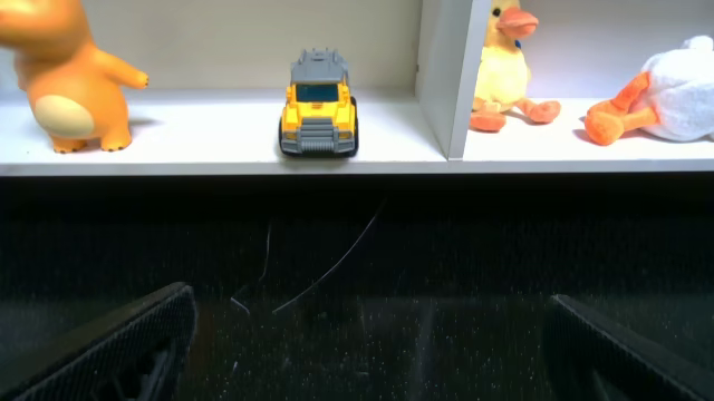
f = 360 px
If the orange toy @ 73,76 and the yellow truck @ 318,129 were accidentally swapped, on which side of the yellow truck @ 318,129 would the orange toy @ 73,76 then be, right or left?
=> right
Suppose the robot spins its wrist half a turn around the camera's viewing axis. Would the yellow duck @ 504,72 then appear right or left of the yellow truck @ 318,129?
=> left
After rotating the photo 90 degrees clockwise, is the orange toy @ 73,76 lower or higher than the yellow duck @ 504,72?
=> higher
